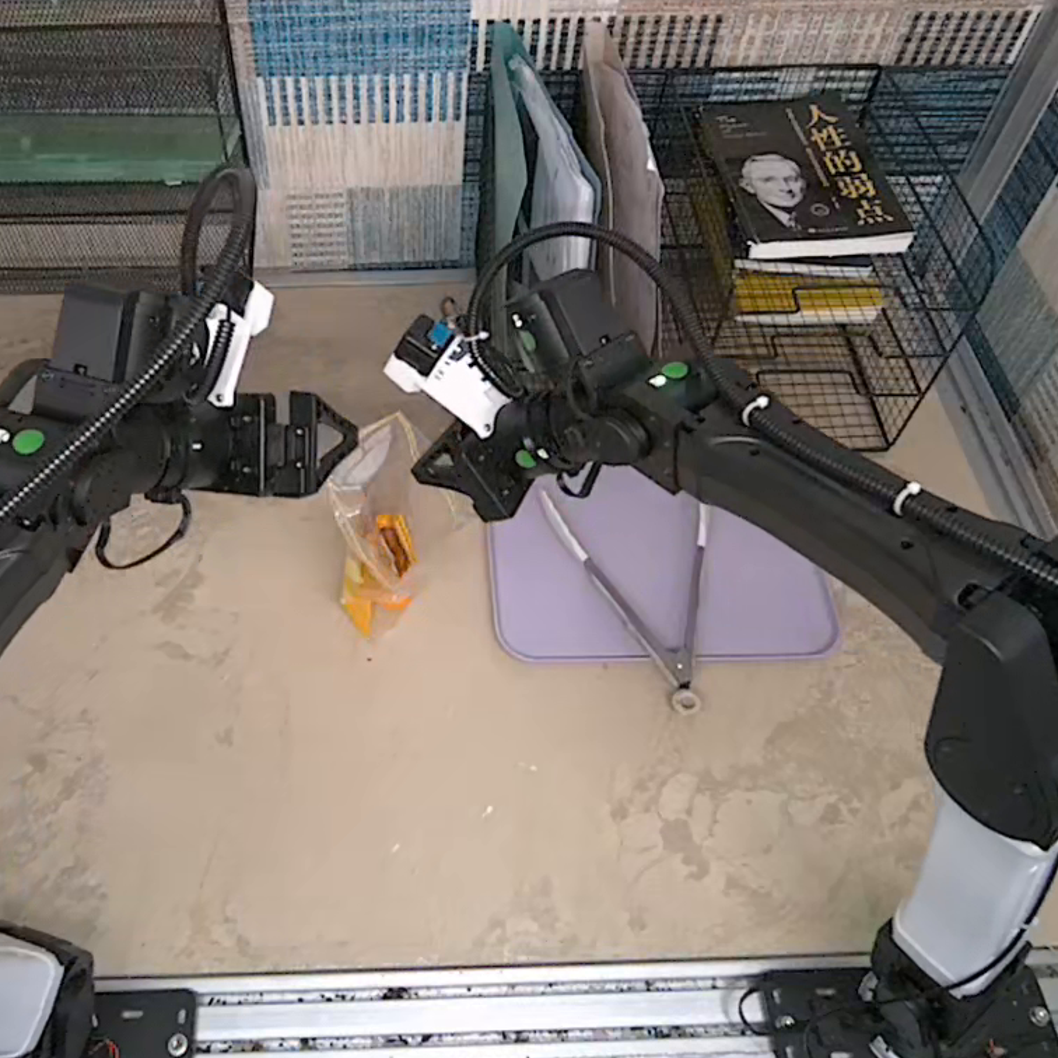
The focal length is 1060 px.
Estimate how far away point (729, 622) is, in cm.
95.5
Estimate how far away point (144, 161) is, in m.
0.949
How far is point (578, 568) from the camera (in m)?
0.975
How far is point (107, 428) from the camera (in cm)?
48.9
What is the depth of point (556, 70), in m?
1.077
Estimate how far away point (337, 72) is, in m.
1.072
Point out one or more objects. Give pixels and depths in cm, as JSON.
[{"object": "metal tongs", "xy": [685, 701], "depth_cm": 89.1}, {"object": "black wire file organizer", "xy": [848, 223], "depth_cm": 95.4}, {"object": "black portrait book", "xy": [801, 181], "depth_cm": 99.7}, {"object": "yellow book", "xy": [792, 291], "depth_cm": 92.3}, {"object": "green folder", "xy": [507, 86], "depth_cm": 98.9}, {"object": "brown envelope folder", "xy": [624, 217], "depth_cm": 102.4}]
